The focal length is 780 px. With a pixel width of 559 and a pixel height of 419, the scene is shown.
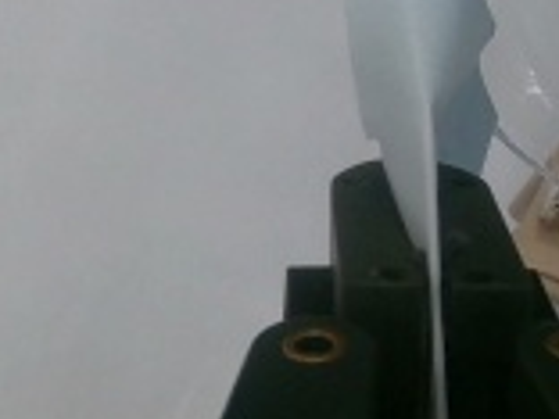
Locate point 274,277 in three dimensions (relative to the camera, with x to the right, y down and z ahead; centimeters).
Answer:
(-0.1, 2.1, 24.1)

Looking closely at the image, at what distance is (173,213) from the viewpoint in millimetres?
250

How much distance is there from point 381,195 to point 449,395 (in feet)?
0.12

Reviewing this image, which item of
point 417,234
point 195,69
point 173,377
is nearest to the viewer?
point 417,234

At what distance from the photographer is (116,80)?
0.870 ft

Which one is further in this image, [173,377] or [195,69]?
[195,69]

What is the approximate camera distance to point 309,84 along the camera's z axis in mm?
261

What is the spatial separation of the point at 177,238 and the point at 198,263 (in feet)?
0.04

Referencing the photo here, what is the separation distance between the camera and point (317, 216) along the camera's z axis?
0.25m

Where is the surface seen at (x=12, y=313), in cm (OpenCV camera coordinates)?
(-8.0, 3.2, 24.3)

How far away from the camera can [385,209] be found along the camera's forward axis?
0.344 ft

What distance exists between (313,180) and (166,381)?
0.08 m

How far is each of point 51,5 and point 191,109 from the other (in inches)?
2.46

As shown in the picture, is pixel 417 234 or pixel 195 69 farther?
pixel 195 69

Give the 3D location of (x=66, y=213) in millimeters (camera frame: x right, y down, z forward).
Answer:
(-66, 1, 252)

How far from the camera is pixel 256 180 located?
0.825ft

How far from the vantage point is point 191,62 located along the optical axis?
0.27 m

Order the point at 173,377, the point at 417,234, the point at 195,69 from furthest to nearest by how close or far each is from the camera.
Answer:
1. the point at 195,69
2. the point at 173,377
3. the point at 417,234

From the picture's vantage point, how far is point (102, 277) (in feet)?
0.80

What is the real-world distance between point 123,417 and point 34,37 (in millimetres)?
131

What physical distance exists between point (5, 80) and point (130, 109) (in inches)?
1.70

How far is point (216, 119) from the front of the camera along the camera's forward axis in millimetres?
259
